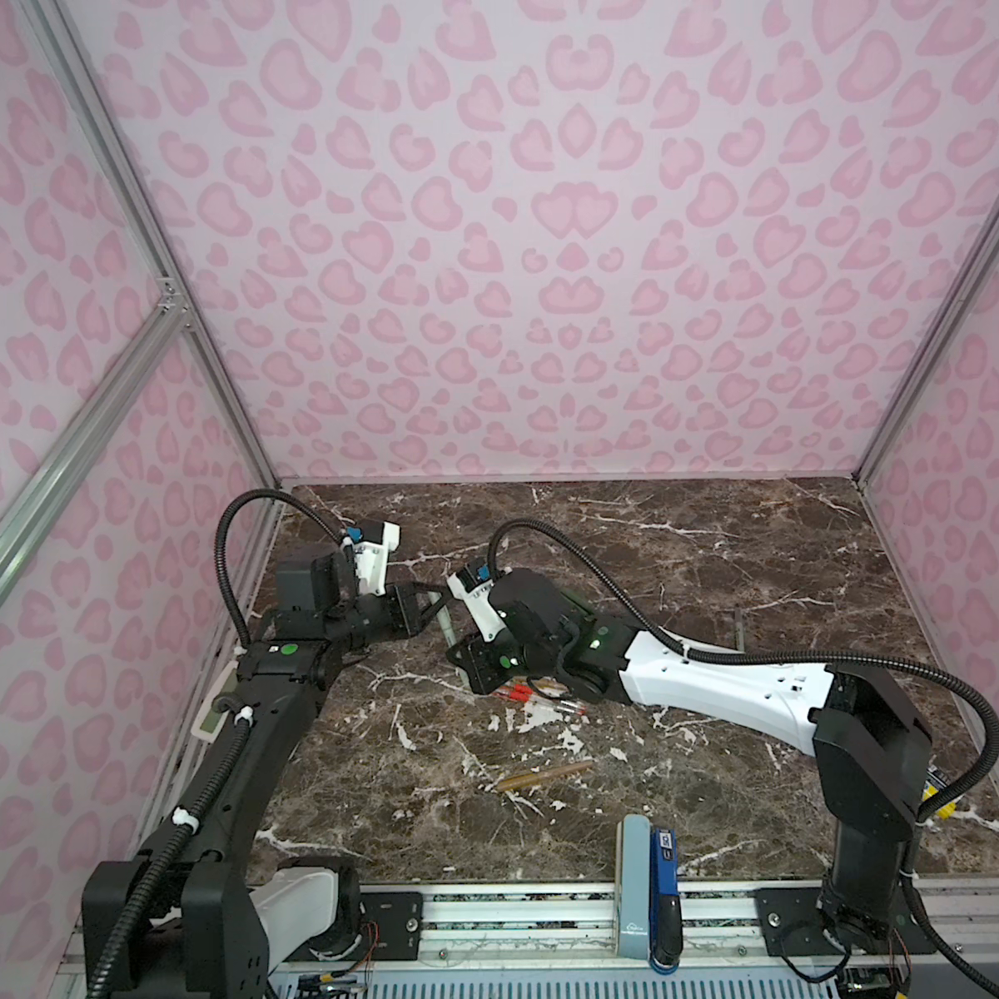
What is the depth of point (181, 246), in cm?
91.4
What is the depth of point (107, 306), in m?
0.82
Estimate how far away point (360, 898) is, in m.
0.70
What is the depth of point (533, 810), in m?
0.84
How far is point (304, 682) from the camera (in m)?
0.57
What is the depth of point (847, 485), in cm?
122.7
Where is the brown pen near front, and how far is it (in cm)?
(506, 784), 85.7 cm
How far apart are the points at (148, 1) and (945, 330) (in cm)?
116.2
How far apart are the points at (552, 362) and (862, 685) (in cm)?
75.7
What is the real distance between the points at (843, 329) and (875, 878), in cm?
81.5
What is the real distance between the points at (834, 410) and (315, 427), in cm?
97.0
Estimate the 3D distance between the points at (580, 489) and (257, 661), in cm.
75.2
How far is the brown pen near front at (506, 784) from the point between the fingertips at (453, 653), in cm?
20.6
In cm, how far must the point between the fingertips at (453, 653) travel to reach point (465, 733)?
16.5
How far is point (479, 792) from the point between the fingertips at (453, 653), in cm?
20.6
